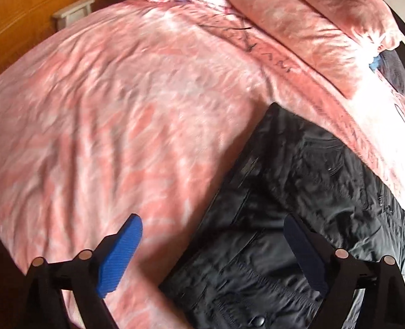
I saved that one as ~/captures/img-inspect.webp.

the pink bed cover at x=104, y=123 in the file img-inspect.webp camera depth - 24 centimeters
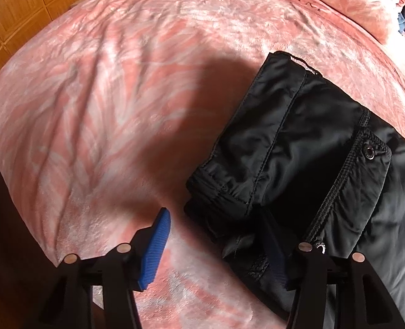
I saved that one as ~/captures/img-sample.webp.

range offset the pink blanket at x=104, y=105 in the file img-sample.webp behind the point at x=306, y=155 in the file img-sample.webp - 5 centimeters
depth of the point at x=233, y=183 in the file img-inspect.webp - 24 centimeters
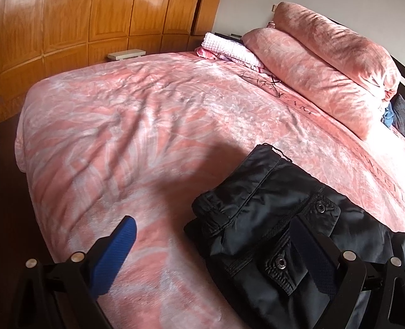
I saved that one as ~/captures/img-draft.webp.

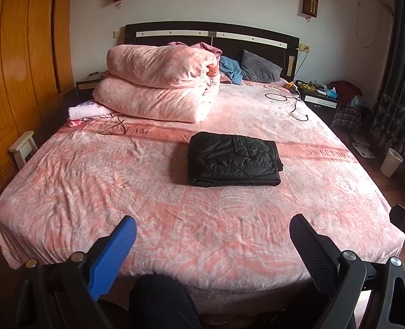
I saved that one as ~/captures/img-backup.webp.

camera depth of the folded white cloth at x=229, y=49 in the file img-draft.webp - 67 centimeters
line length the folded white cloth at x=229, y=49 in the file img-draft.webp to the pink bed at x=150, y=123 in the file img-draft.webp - 59 centimeters
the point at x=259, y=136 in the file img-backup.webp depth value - 91 centimeters
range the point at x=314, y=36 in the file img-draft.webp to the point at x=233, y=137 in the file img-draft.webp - 60 centimeters
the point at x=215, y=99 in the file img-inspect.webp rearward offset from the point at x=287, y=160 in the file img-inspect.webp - 4 centimeters
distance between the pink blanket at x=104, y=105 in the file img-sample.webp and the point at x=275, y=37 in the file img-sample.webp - 23 centimeters
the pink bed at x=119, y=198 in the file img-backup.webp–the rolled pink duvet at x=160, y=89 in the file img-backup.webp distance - 61 centimeters
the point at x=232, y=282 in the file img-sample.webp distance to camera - 11 centimeters
